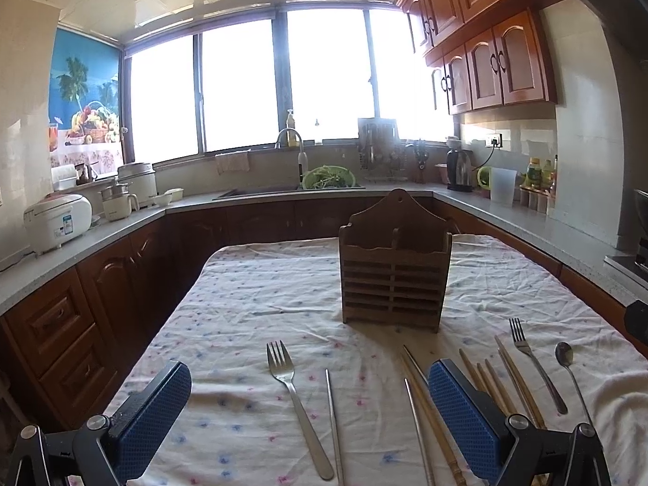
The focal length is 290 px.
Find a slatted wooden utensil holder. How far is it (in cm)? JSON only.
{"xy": [395, 247], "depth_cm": 34.6}
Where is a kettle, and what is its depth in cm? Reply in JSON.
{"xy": [457, 158], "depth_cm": 129.6}
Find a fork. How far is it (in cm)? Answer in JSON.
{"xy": [279, 358], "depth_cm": 34.1}
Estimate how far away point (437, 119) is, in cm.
174.1
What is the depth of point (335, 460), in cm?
21.2
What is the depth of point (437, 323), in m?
0.37
